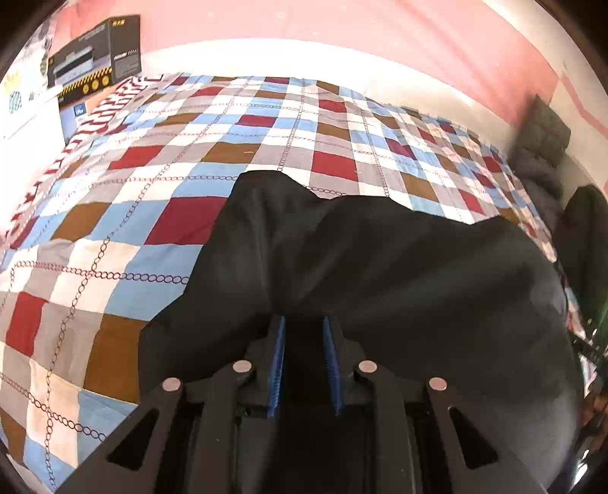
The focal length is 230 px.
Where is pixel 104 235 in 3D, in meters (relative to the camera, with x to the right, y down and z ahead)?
(-0.208, -0.028, 0.182)

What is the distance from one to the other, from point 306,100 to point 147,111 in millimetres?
387

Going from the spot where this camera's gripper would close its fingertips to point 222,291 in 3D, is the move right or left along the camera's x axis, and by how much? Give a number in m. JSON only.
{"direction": "left", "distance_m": 0.050}

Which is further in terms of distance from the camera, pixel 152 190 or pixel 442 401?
pixel 152 190

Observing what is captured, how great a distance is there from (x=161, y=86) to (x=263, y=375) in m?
0.75

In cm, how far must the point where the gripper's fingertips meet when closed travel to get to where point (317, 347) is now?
1.9

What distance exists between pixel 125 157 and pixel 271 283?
0.33 m

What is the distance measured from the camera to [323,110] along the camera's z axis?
1.544 ft

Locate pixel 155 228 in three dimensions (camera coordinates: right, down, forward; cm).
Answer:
(-14.8, -3.4, 20.3)

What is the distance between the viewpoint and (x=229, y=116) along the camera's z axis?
0.39 meters

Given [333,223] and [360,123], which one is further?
[360,123]

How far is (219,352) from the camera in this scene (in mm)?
124

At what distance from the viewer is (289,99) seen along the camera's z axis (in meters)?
0.47

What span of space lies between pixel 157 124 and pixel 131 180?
19.5 cm

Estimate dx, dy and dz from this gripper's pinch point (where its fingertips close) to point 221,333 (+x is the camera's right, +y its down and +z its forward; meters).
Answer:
(-0.048, 0.009, 0.001)

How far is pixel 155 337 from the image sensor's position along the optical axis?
13.6 centimetres

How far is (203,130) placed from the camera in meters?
0.34

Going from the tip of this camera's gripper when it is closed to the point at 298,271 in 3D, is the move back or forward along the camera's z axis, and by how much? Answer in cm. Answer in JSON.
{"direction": "forward", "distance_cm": 2.9}

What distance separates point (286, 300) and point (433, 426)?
11.4 cm

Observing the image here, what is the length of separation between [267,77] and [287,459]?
2.604 ft

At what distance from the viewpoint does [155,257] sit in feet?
0.61

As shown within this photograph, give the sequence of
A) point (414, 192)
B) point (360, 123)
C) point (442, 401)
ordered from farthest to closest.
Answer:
point (360, 123), point (414, 192), point (442, 401)

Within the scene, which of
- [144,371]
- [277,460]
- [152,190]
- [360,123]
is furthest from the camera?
[360,123]

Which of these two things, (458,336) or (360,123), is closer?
(458,336)

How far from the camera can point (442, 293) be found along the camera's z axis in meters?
0.14

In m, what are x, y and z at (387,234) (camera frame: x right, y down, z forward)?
(0.065, -0.020, 0.167)

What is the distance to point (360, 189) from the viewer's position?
12.19 inches
